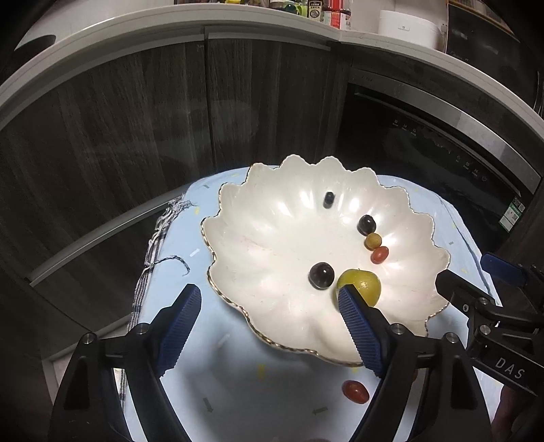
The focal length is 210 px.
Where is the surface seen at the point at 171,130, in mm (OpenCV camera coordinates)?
(-185, -193, 335)

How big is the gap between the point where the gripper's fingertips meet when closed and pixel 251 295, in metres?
0.073

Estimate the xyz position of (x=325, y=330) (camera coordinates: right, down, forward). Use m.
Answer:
(0.056, 0.098, 0.185)

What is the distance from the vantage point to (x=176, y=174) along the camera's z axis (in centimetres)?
40.6

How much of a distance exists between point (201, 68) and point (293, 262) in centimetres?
37.1

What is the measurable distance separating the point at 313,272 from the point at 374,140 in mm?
484

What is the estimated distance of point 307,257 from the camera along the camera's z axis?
25.3 centimetres

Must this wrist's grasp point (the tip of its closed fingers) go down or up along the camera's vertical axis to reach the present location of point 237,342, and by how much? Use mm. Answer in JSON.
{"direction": "down", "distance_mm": 73}

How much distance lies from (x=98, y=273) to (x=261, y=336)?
496 millimetres

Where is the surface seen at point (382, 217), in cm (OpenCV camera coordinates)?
(17.0, -2.1, 27.9)

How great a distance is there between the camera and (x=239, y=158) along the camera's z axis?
485 millimetres

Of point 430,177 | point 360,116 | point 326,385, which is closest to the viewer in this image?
point 326,385

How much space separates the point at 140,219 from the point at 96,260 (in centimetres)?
15.8

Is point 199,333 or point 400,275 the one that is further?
point 400,275

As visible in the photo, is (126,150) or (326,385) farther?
(126,150)

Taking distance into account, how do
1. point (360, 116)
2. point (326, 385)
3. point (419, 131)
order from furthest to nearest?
point (360, 116) → point (419, 131) → point (326, 385)

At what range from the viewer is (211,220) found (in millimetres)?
208

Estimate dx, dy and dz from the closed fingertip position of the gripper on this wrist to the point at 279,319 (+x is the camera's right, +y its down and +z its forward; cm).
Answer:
(1.0, 4.7, 5.2)

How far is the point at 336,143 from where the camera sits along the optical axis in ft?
2.022

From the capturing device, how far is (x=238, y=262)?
0.219 meters

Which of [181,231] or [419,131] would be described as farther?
[419,131]

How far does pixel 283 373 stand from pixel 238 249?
0.462ft

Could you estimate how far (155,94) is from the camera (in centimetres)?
26.7

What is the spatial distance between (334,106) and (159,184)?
53.4 cm

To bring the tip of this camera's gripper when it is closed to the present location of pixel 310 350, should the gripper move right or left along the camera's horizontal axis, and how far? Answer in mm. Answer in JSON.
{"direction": "right", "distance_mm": 30}

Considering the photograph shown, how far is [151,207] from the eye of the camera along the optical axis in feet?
1.330

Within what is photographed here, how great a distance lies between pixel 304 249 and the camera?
0.856ft
